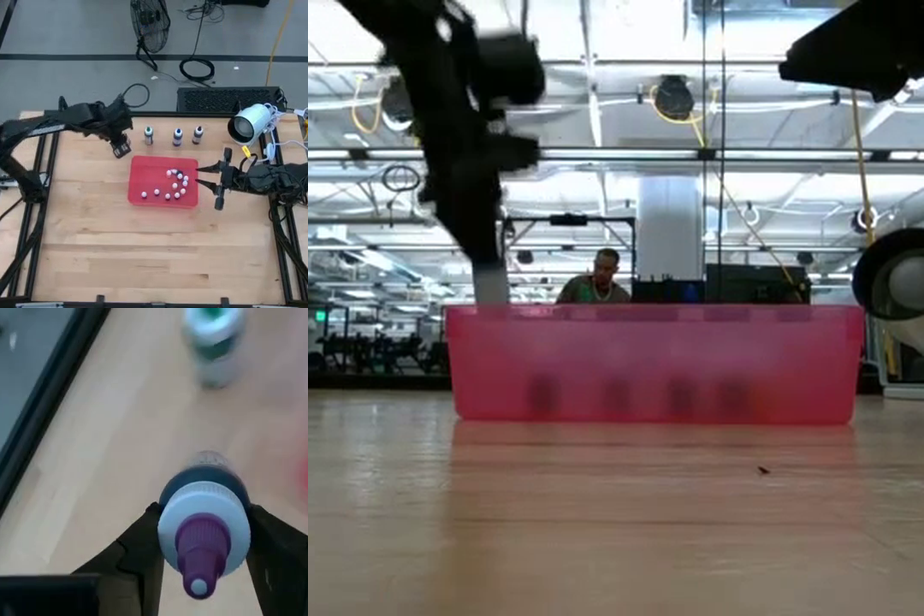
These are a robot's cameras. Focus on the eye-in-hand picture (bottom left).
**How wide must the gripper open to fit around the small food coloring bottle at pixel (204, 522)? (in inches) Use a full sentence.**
The physical width of the small food coloring bottle at pixel (204, 522) comes out to 1.5 inches.

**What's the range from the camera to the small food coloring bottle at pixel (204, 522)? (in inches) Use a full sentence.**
The small food coloring bottle at pixel (204, 522) appears at a camera distance of 3.1 inches.

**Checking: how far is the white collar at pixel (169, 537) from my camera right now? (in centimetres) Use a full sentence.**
The distance from the camera to the white collar at pixel (169, 537) is 8.3 centimetres.

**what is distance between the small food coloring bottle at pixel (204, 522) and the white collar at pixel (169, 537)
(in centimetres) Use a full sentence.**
Going straight from the small food coloring bottle at pixel (204, 522) to the white collar at pixel (169, 537) covers 1.3 centimetres.

